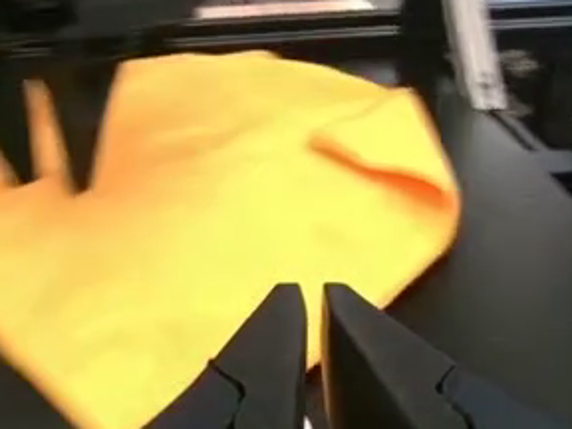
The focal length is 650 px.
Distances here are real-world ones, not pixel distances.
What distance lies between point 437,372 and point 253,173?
28.1 centimetres

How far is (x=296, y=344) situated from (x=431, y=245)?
231 millimetres

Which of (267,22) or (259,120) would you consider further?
(267,22)

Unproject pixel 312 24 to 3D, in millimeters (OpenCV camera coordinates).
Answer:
(23, -166, 561)

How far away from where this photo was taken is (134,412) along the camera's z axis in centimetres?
22.4

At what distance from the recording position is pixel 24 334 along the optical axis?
0.255m

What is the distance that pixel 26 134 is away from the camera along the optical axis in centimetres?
32.1

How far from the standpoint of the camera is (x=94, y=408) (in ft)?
0.740

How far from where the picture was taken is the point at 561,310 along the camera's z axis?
277 mm

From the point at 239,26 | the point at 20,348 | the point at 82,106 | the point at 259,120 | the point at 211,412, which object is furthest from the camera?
the point at 239,26

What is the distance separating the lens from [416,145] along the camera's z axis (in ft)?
1.171

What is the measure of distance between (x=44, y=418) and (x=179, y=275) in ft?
0.276

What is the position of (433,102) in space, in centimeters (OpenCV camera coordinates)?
(10.2, -7.8, 45.2)

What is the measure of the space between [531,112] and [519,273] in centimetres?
32.2

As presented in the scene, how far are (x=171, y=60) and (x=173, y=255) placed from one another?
0.216 meters

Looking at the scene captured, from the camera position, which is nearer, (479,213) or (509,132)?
(479,213)

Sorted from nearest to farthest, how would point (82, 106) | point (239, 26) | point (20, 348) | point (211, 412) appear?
point (211, 412) → point (20, 348) → point (82, 106) → point (239, 26)

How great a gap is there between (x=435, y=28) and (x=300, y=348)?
468 mm

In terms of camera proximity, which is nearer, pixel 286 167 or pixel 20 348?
pixel 20 348

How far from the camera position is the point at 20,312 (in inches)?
10.45

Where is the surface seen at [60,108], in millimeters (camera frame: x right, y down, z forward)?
(-109, -51, 303)

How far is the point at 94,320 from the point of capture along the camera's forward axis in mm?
261

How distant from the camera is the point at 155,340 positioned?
25.3cm
